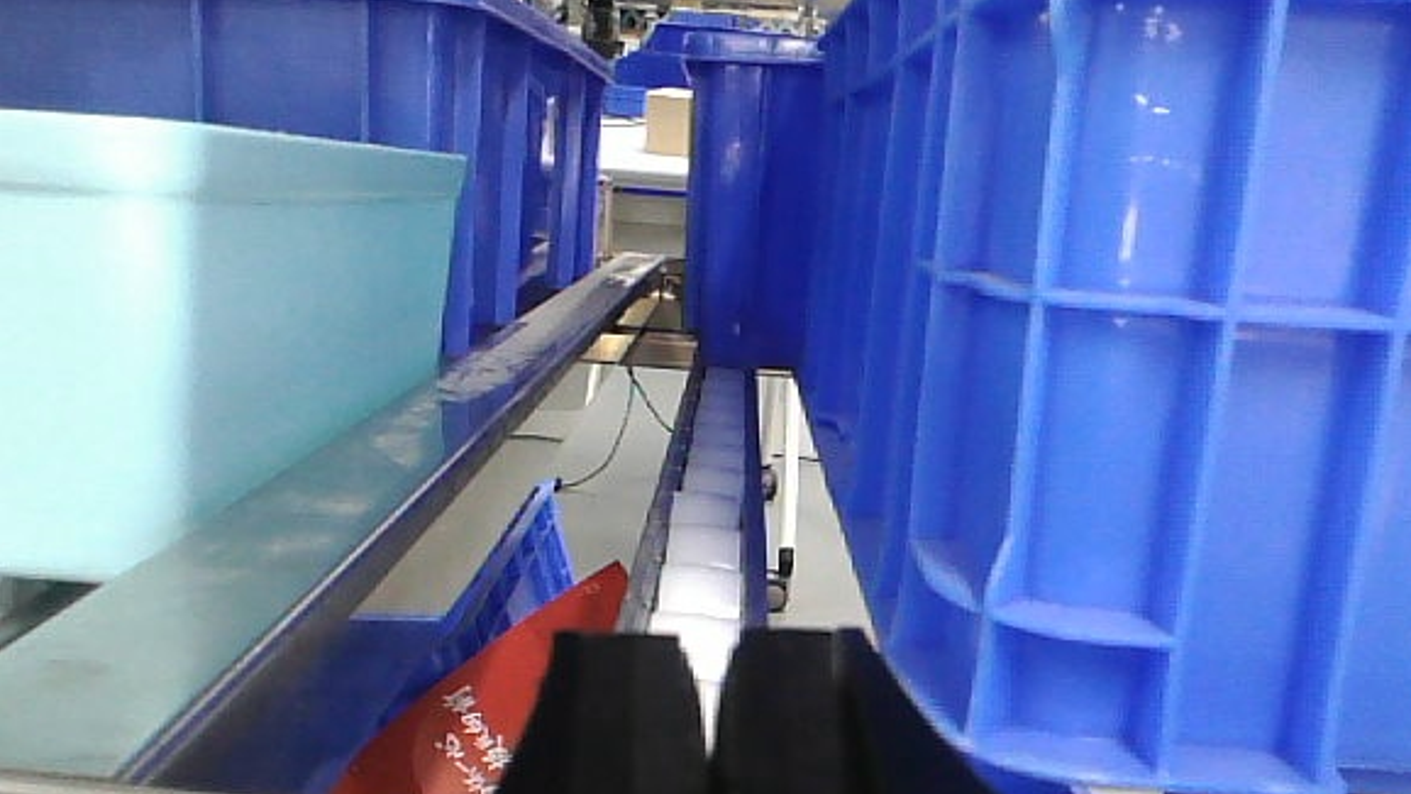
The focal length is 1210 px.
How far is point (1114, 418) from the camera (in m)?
0.20
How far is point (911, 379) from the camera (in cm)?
29.0
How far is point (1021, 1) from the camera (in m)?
0.20
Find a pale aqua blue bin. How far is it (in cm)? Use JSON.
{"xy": [167, 304], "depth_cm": 25.9}
